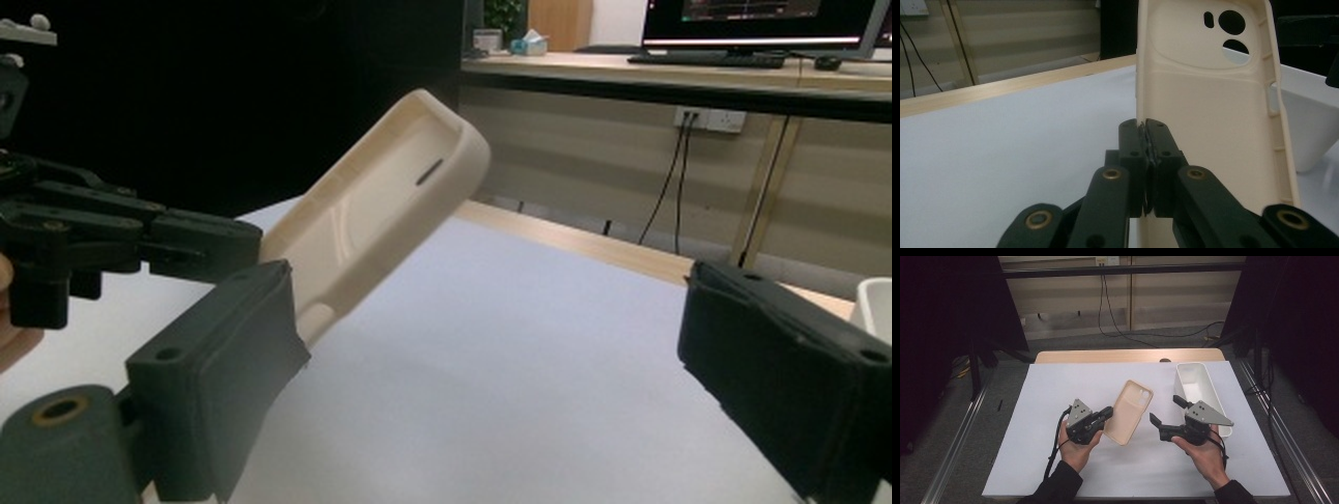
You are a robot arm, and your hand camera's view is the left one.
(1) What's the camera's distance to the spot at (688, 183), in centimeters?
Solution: About 136.4 cm.
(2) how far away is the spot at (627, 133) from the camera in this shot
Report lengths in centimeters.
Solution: Roughly 140.5 cm from the viewpoint.
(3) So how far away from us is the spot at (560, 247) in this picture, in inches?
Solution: It's about 19.9 in away.
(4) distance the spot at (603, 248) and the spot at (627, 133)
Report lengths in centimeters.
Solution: Somewhere around 105.1 cm.
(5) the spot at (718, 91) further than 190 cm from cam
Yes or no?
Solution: no
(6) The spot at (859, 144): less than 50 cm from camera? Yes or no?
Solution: no
